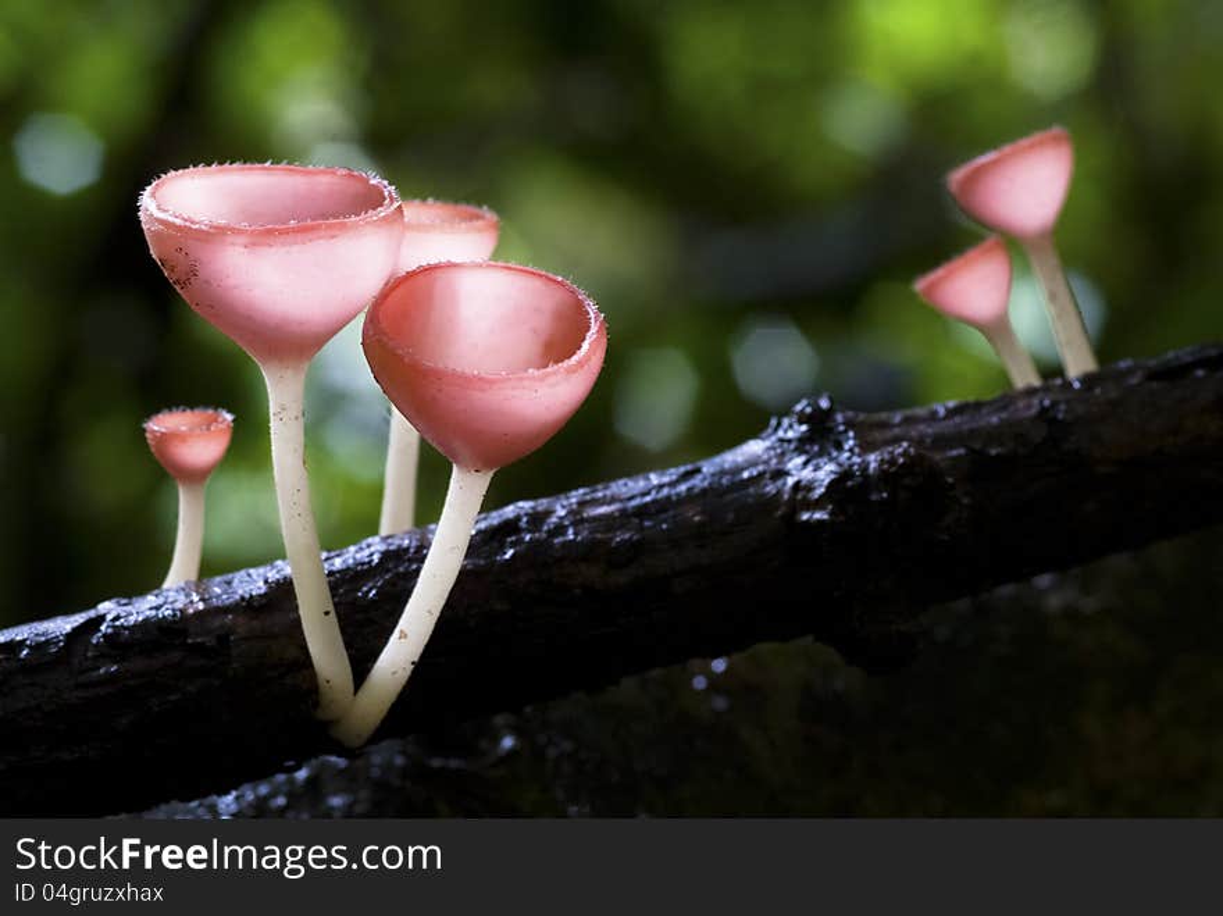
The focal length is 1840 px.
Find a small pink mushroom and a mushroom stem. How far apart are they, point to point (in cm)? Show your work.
Small pink mushroom: pixel (282, 316), depth ~ 12.9 cm
Mushroom stem: pixel (306, 538), depth ~ 14.1 cm
Difference in the image plane ~ 1.6 cm
Depth difference = 14.1 - 12.9 = 1.2 cm
Distance = sqrt(difference in the image plane**2 + depth difference**2) = sqrt(1.6**2 + 1.2**2) = 2.0 cm
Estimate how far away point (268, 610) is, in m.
0.150
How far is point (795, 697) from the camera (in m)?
0.195
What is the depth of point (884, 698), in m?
0.197
